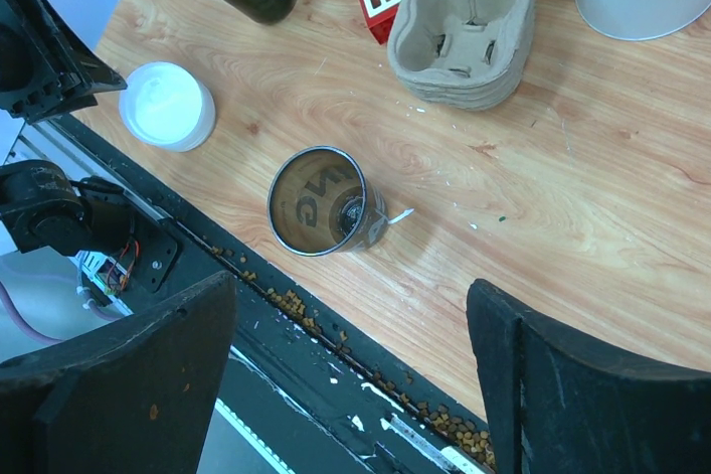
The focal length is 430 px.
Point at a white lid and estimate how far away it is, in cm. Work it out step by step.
Location: (163, 104)
Endpoints: (147, 143), (177, 66)
Size in the image = sqrt((177 - 147)^2 + (143 - 66)^2) = 83 px
Real size ≈ 9.3 cm
Depth = focal length * real size / size in the image = 430 * 9.3 / 83 = 48.2 cm
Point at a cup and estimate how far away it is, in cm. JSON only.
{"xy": [326, 204], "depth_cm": 40.8}
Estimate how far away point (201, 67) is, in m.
0.544
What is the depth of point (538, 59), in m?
0.382
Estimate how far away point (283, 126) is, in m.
0.480
